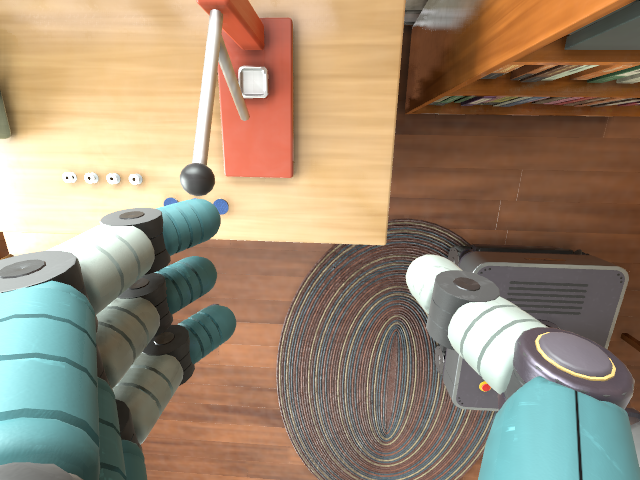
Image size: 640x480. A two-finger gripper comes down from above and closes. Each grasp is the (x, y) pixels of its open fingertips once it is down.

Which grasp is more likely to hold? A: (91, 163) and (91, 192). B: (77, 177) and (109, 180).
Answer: A

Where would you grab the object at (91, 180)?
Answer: [[88, 166], [95, 189]]

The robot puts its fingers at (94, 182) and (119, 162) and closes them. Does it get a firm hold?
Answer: No

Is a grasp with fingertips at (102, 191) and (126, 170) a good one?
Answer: Yes

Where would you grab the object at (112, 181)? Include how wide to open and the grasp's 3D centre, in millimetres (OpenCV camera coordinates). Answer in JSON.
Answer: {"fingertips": [[109, 166], [116, 188]], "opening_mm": 44, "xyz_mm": [-408, -122, 625]}

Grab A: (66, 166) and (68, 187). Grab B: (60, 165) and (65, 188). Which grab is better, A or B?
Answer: A

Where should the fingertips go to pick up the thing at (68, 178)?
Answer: [[66, 165], [71, 188]]

